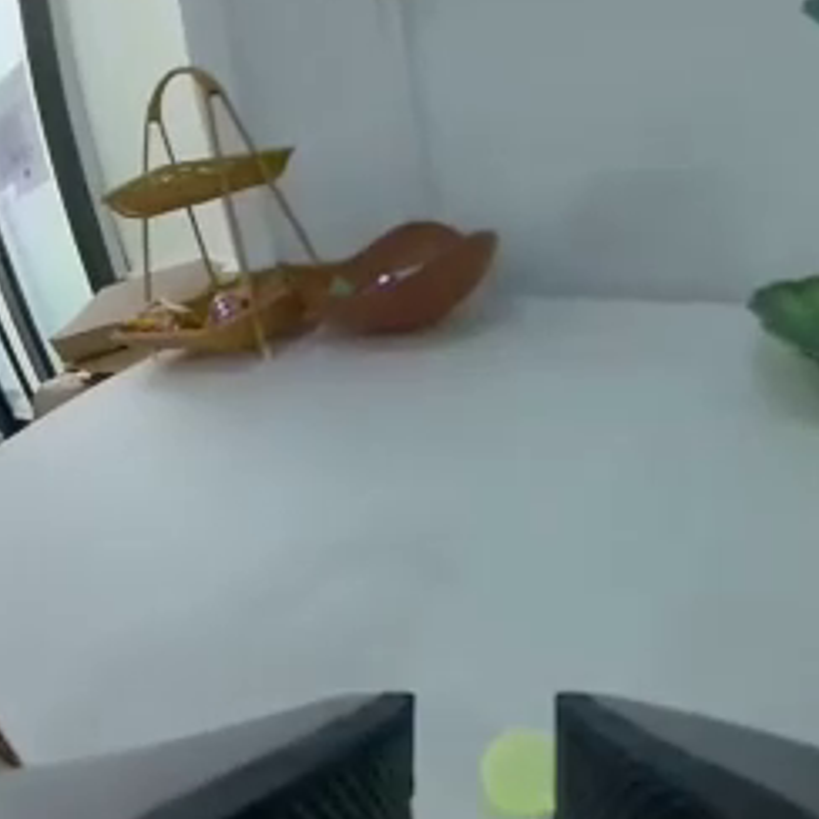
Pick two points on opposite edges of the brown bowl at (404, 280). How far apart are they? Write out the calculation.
Physical size ~ 19.3 cm
Edges: (326, 324), (494, 232)
Apparent size = sqrt((494 - 326)**2 + (324 - 232)**2) = 192 px
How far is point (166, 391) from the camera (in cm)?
51.1
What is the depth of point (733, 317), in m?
0.473
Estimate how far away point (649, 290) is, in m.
0.644
